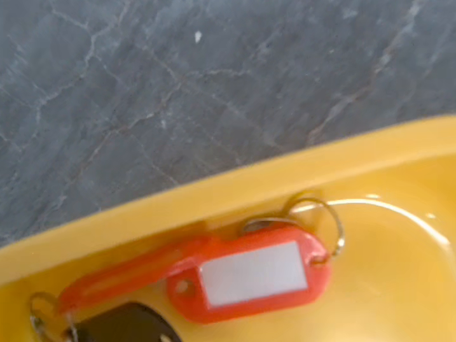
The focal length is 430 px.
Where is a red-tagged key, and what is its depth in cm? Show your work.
Position in the image: (259, 273)
Edge pixels: (188, 239), (200, 323)
Size in the image = sqrt((200 - 188)**2 + (323 - 239)**2) = 85 px
Actual size ~ 2.4 cm
Depth = focal length * actual size / size in the image = 430 * 2.4 / 85 = 12.1 cm
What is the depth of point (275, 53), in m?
0.14
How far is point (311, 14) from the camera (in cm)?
13.5
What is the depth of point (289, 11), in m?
0.14
